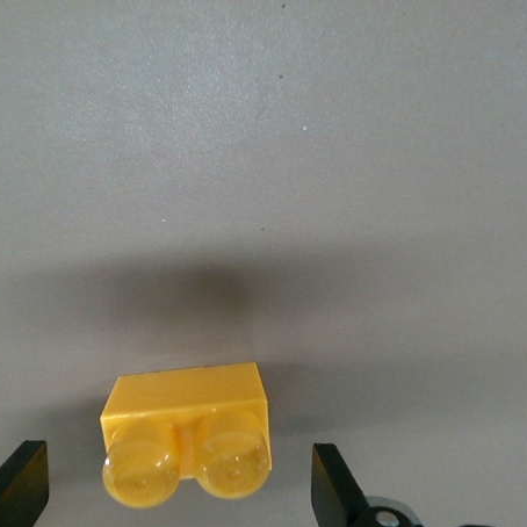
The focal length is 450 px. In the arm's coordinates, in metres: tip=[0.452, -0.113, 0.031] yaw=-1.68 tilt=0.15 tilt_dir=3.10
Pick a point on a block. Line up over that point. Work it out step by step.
Block: pixel (192, 423)
Going straight down, the gripper lands at: (181, 453)
Offset right in the image ≈ 0.004 m
Offset up in the image ≈ 0.009 m
Image right, in the arm's axes = (cos(yaw), sin(yaw)) = (cos(-1.68), sin(-1.68)) = (-0.109, -0.994)
Image up, in the arm's axes = (-sin(yaw), cos(yaw)) = (0.994, -0.109)
Move = offset right · image right + offset up · image up = 0.004 · (-0.109, -0.994) + 0.009 · (0.994, -0.109) = (0.009, -0.005) m
Target = tip + move = (0.452, -0.113) + (0.009, -0.005) = (0.461, -0.118) m
Distance to move = √(0.009² + (-0.005)²) = 0.010 m
Lined up already (within 0.02 m)? 0.010 < 0.02, so yes
